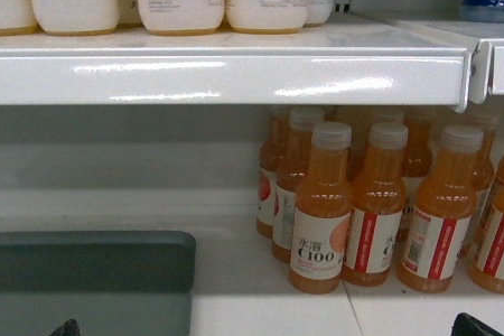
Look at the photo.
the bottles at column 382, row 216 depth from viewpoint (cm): 50.4
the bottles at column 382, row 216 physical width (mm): 57
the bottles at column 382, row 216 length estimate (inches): 7.7
